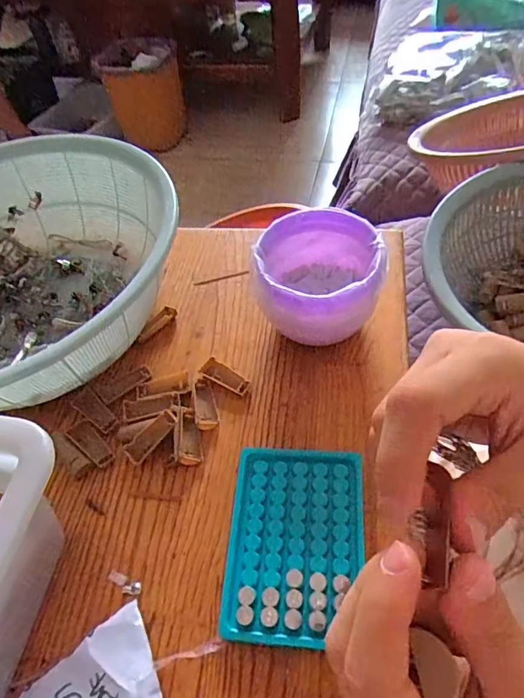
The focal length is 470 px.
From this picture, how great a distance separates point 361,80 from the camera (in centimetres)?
187.0

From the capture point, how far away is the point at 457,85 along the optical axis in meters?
0.794

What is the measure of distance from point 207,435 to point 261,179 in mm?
1274

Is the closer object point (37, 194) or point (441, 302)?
point (441, 302)

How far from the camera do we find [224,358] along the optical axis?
0.450 m

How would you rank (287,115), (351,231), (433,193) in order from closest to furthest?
(351,231) → (433,193) → (287,115)

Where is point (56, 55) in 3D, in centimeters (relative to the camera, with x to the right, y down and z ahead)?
(-72.5, -103.5, 167.2)

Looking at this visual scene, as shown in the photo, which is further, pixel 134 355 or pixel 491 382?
pixel 134 355

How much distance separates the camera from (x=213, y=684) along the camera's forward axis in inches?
11.86

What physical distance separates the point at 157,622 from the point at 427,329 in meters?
0.427

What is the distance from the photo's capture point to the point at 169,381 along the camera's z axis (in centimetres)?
43.7

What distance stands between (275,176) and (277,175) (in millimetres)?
11

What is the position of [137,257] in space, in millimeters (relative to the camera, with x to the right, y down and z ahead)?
(-139, -101, 526)

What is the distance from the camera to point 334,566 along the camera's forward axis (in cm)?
32.7

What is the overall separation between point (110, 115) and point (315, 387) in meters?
1.793

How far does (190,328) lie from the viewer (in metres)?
0.475

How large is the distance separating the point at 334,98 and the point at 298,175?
0.449 m

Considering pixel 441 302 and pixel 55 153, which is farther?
pixel 55 153

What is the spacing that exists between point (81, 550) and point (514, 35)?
3.277ft

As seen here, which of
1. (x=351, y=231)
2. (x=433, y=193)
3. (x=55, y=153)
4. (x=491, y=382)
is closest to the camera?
(x=491, y=382)

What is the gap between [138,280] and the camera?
37.8 cm

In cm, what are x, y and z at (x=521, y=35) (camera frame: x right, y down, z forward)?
(45.0, -54.3, 82.0)

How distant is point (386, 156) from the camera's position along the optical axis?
31.53 inches
